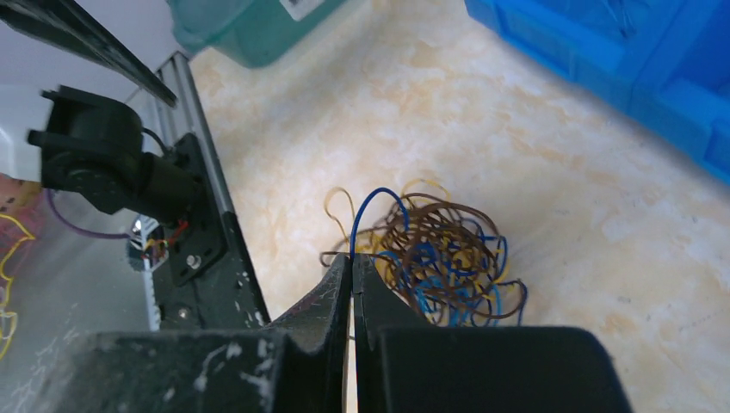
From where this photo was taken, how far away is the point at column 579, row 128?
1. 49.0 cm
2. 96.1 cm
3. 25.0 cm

3. 25.0 cm

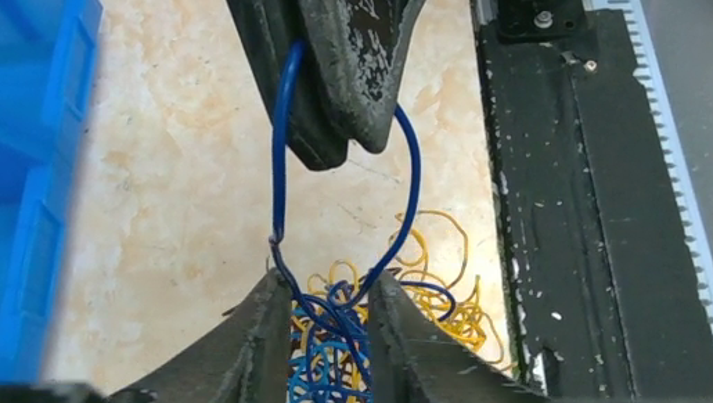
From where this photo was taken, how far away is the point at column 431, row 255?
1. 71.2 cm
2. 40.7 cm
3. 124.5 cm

2. 40.7 cm

